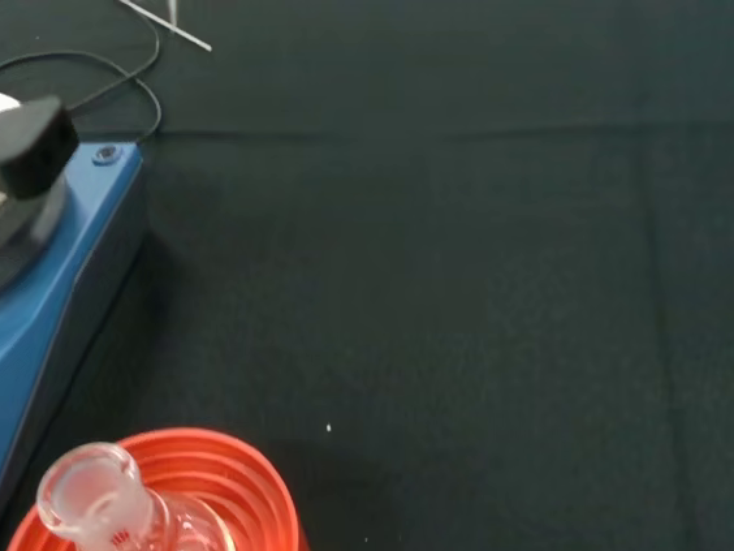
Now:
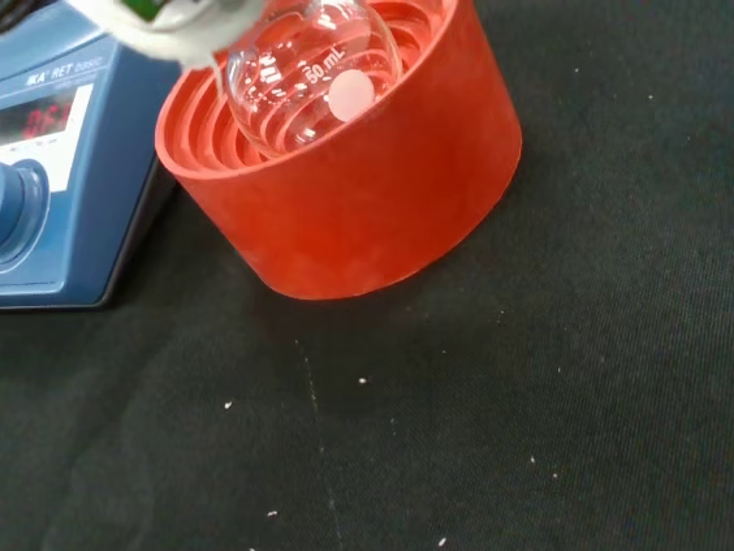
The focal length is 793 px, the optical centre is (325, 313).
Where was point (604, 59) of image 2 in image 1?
[386, 537]
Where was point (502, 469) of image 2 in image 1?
out of view
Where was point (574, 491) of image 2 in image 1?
out of view
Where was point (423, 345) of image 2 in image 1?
out of view
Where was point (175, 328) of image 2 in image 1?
out of view
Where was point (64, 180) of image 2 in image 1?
out of view
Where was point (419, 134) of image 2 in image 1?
out of view
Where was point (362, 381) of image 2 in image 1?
out of view
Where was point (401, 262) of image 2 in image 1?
out of view
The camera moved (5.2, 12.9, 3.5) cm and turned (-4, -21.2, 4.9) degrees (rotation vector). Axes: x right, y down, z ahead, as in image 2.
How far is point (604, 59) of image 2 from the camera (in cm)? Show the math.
Match in image 1: (386, 537)
Lens distortion: small
Corrected for the turn = (386, 537) rotated by (4, 21.2, -4.9) degrees = (720, 479)
Disparity in y = 479 - 59 = 420 px
Pixels from centre = 479 - 313 = 166 px
Depth = (focal length × move down - pixels from centre × move ahead) / disparity = (793 × 12.9 - 166 × 3.5) / 420 = (10229.7 - 581) / 420 = 9648.7 / 420 = 23.0 cm
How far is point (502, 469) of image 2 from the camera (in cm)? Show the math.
Match in image 1: out of view, so can't triangulate
Depth by eye ≈ 16.8 cm
